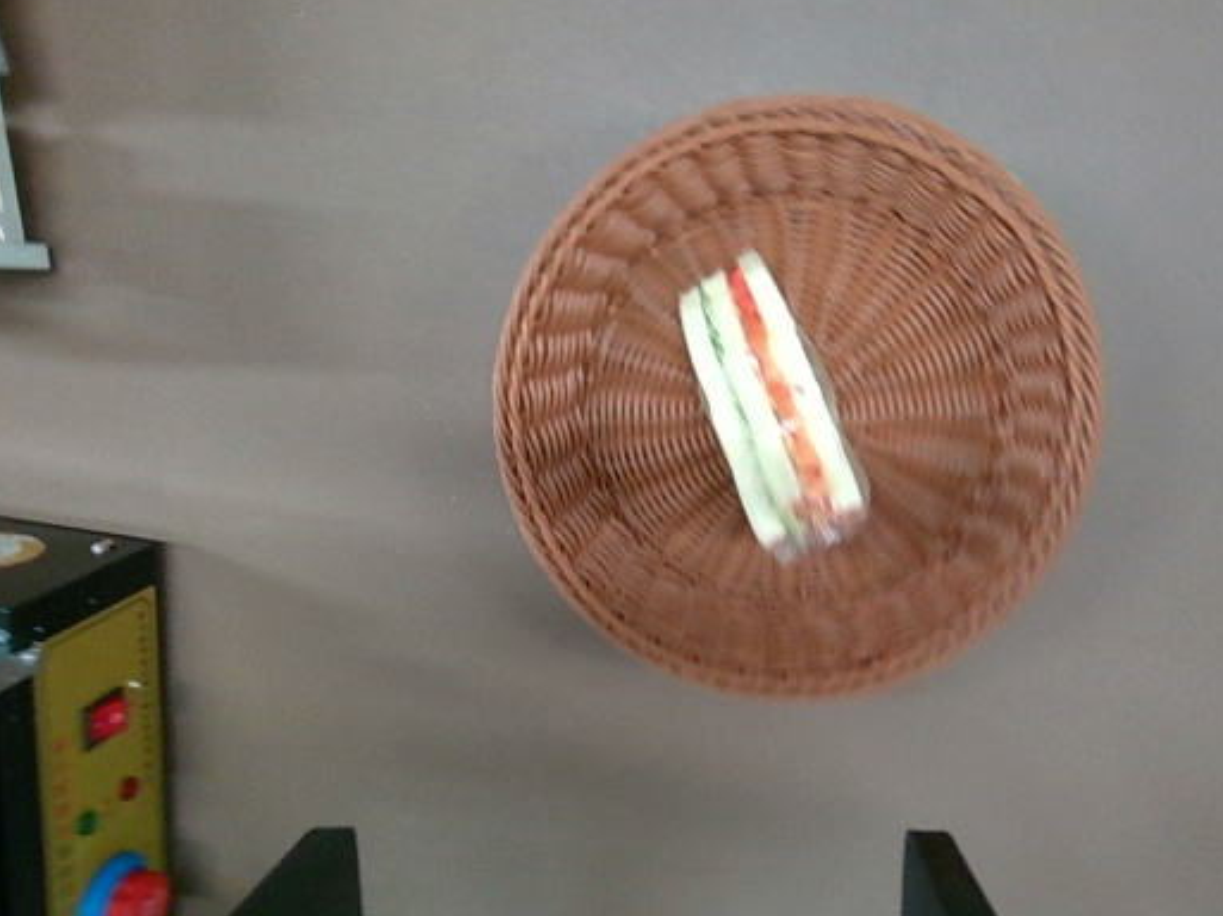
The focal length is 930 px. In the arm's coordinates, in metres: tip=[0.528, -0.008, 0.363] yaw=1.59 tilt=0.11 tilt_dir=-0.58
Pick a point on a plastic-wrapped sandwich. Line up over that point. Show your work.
Plastic-wrapped sandwich: at (799, 480)
Spot straight below the gripper: (720, 480)
Offset right in the picture ≈ 0.037 m
Offset up in the picture ≈ 0.021 m
Picture right, in the arm's axes = (cos(yaw), sin(yaw)) = (cos(1.59), sin(1.59)) = (-0.019, 1.000)
Picture up, in the arm's axes = (-sin(yaw), cos(yaw)) = (-1.000, -0.019)
Move = offset right * picture right + offset up * picture up = 0.037 * (-0.019, 1.000) + 0.021 * (-1.000, -0.019) = (-0.022, 0.037) m
New position = tip + move = (0.528, -0.008) + (-0.022, 0.037) = (0.506, 0.029) m
Length of the move = sqrt((-0.022)^2 + 0.037^2) = 0.043 m
Already lined up (within 0.02 m)? 0.043 >= 0.02, so no
